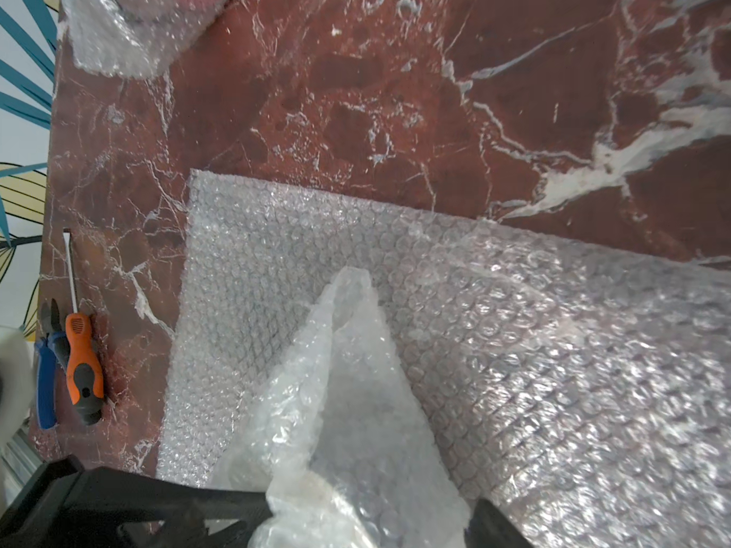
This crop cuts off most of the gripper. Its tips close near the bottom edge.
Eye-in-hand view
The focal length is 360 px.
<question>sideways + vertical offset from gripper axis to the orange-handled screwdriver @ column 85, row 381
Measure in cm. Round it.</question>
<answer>It's 26 centimeters left and 14 centimeters down in the gripper's frame.</answer>
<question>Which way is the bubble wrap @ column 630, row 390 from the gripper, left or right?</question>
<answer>From what I can see, right.</answer>
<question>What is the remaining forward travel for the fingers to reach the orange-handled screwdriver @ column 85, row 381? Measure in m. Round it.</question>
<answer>Approx. 0.24 meters.</answer>
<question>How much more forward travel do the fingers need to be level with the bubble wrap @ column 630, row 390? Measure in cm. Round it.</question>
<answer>The bubble wrap @ column 630, row 390: 7 centimeters.</answer>
